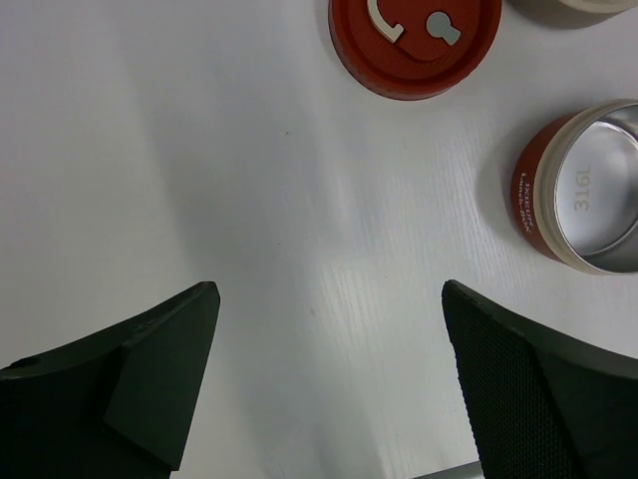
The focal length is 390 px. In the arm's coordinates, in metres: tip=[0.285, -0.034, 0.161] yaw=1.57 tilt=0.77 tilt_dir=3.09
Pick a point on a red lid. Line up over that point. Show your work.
Red lid: pixel (406, 49)
Going straight down, the gripper lands at: (319, 246)
Offset right in the image ≈ 0.059 m
Offset up in the image ≈ 0.135 m
Image right, in the arm's axes = (cos(yaw), sin(yaw)) = (cos(1.57), sin(1.57)) = (0.001, 1.000)
Image up, in the arm's axes = (-sin(yaw), cos(yaw)) = (-1.000, 0.001)
Move = offset right * image right + offset up * image up = 0.059 * (0.001, 1.000) + 0.135 * (-1.000, 0.001) = (-0.135, 0.059) m
Target = tip + move = (0.285, -0.034) + (-0.135, 0.059) = (0.150, 0.025) m
Length of the move = sqrt((-0.135)^2 + 0.059^2) = 0.147 m
Lined up before the move (within 0.02 m)? 0.147 >= 0.02, so no
